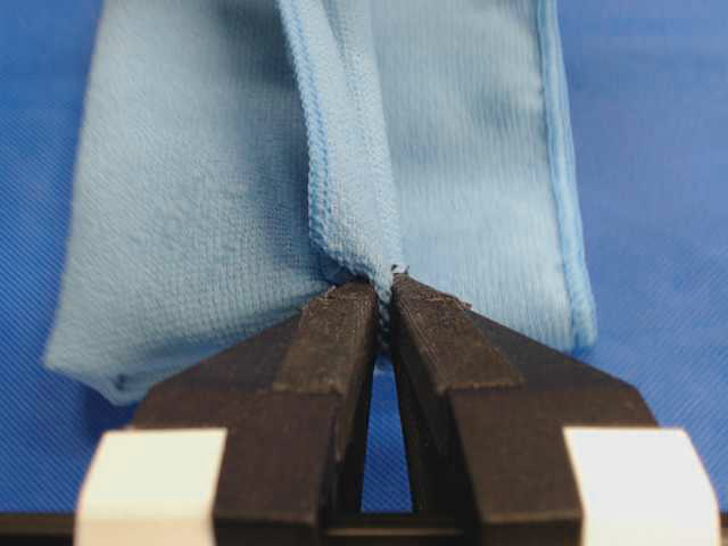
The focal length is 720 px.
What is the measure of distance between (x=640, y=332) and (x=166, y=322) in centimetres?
12.1

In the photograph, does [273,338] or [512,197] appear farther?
[512,197]

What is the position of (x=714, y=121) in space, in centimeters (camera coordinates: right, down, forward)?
(10.5, -4.2, 20.7)

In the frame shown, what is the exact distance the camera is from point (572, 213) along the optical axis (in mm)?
192

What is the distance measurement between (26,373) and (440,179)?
131 millimetres

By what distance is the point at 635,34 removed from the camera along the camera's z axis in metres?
0.218

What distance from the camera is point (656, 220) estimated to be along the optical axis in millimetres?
200

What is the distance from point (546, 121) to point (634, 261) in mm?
45

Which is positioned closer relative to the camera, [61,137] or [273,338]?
[273,338]

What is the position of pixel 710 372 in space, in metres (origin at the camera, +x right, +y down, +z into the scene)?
(0.092, 0.027, 0.184)

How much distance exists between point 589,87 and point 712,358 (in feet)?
0.282

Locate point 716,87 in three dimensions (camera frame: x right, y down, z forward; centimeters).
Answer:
(10.7, -5.3, 21.0)

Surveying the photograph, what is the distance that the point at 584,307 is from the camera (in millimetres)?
183

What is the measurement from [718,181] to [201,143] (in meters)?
0.142

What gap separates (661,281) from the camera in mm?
194

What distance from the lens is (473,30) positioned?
0.210m

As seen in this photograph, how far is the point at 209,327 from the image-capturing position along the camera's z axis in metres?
0.170

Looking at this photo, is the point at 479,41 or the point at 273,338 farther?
the point at 479,41

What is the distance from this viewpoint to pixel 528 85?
0.667 ft

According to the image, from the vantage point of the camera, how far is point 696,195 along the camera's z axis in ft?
0.657

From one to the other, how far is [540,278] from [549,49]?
69mm
